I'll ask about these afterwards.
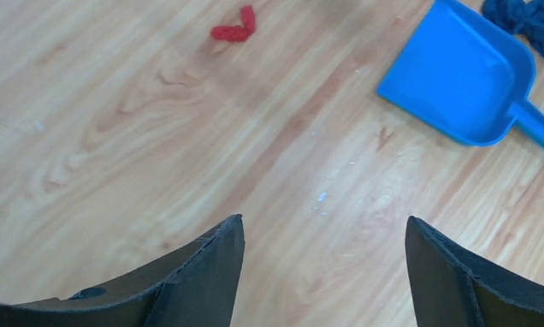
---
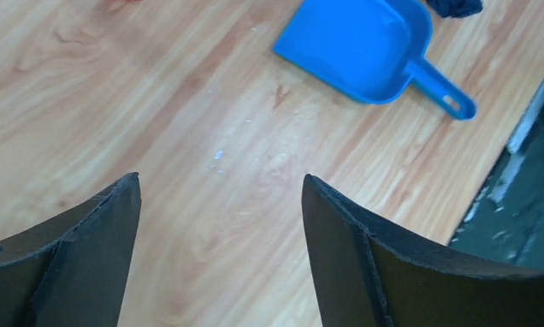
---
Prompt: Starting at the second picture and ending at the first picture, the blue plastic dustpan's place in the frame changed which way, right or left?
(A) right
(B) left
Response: (A)

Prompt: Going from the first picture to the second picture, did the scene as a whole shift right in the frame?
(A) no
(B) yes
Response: (A)

